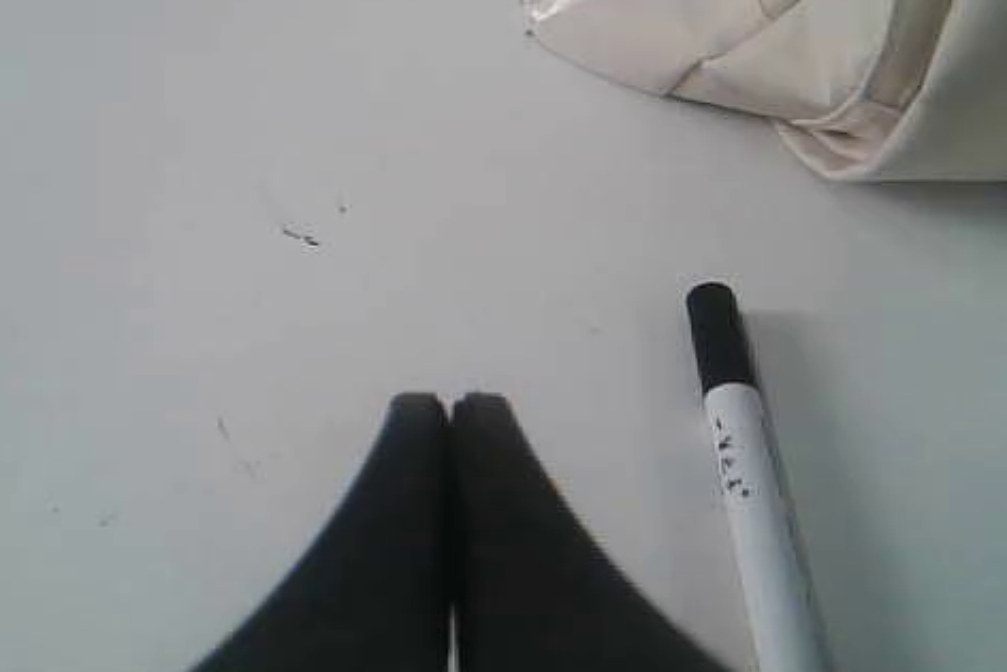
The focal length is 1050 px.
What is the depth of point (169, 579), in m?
0.240
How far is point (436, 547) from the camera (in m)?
0.085
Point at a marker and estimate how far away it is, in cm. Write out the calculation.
Position in the image: (756, 528)
Edges: (729, 518), (789, 506)
Size in pixels = sqrt((789 - 729)^2 + (518 - 506)^2) = 61 px
Actual size: about 1.3 cm
Distance = focal length * actual size / size in pixels = 1050 * 1.3 / 61 = 22.4 cm
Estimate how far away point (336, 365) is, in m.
0.281
